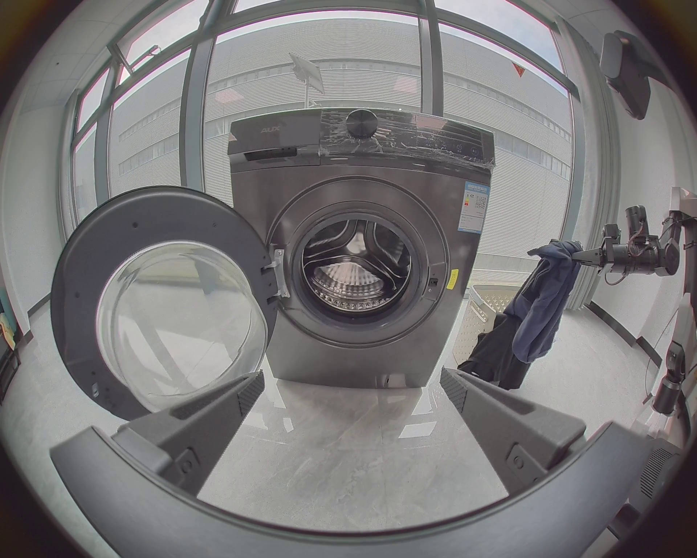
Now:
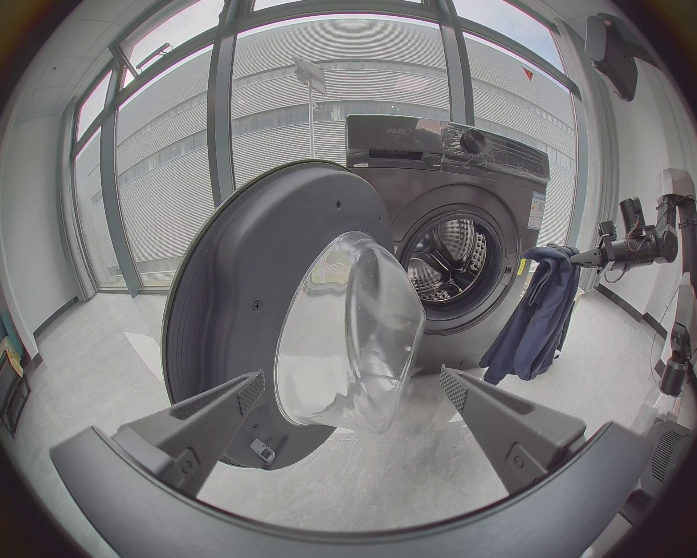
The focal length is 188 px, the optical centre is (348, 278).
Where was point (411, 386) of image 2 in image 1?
[329, 397]
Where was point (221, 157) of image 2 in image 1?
[192, 157]
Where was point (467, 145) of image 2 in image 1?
[351, 130]
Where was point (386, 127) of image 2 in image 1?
[262, 128]
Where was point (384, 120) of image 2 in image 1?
[261, 121]
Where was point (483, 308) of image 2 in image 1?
[403, 324]
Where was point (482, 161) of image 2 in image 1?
[376, 146]
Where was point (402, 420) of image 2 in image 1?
[308, 429]
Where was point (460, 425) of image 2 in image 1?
[369, 449]
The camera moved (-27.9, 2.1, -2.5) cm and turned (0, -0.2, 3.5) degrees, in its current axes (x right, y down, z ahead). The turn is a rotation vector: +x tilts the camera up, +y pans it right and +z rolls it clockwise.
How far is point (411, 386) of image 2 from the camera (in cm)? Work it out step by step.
Match in image 1: (329, 397)
Lens distortion: too large to triangulate
Estimated depth ≈ 64.5 cm
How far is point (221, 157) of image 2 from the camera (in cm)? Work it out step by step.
Match in image 1: (192, 157)
Lens distortion: too large to triangulate
Estimated depth ≈ 89.3 cm
